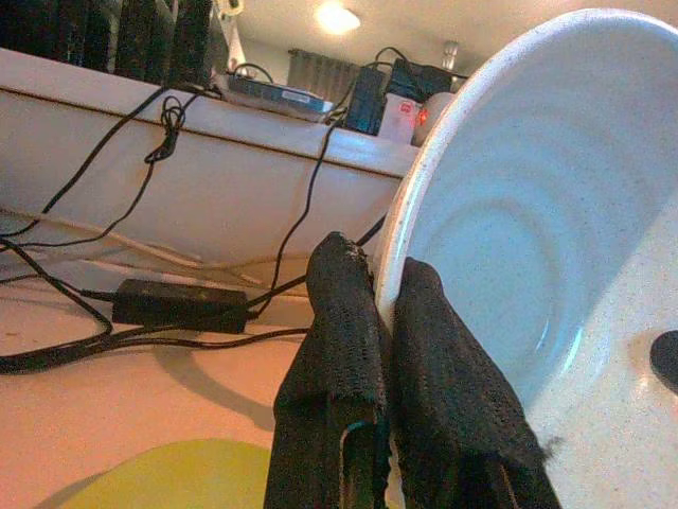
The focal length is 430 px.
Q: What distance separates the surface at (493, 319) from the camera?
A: Roughly 156 millimetres
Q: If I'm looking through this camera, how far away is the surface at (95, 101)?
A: Roughly 433 millimetres
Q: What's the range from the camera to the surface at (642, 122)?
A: Roughly 134 millimetres
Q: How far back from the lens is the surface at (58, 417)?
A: Roughly 281 millimetres
